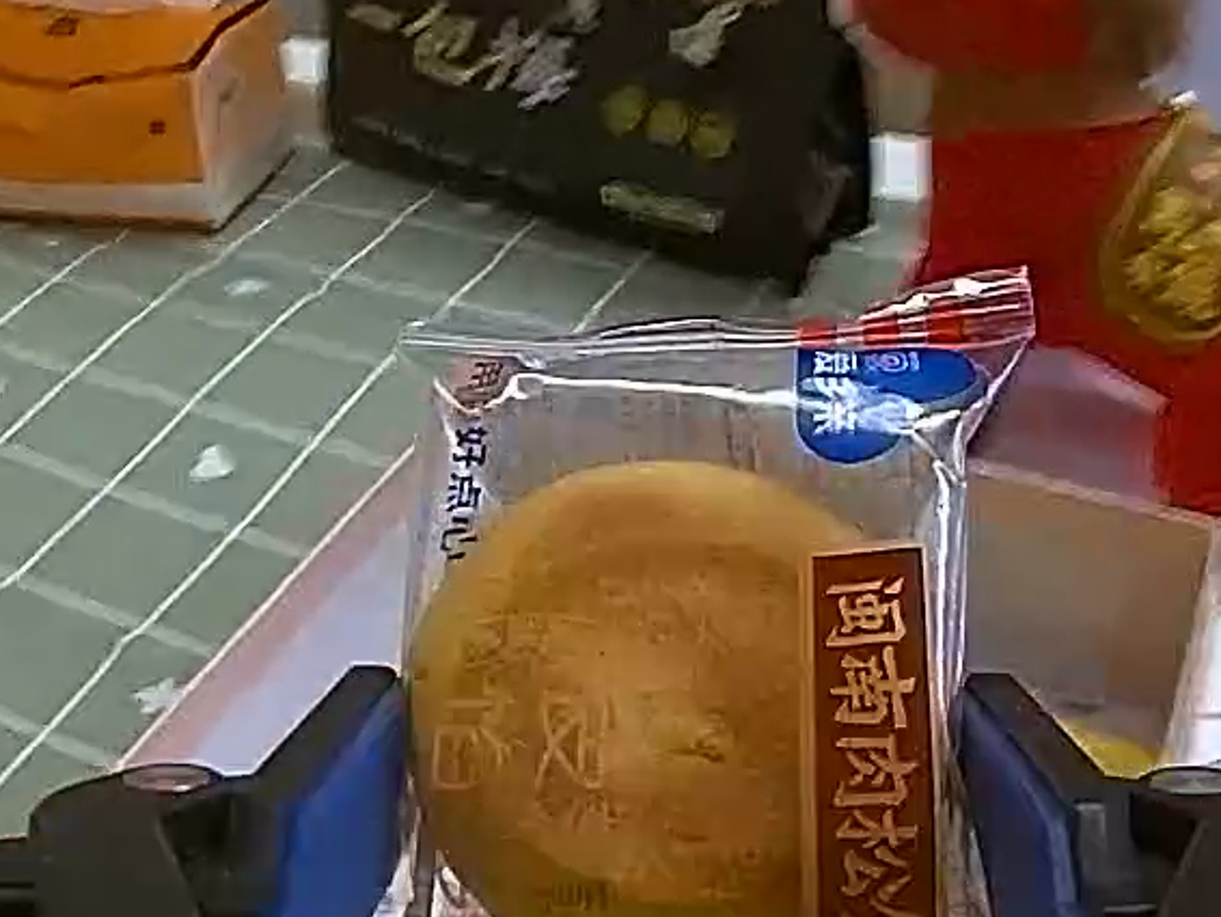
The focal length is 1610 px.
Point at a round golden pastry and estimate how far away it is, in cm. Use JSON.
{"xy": [613, 661], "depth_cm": 12.9}
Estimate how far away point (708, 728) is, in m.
0.126
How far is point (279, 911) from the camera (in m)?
0.090
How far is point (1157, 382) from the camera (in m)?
0.457
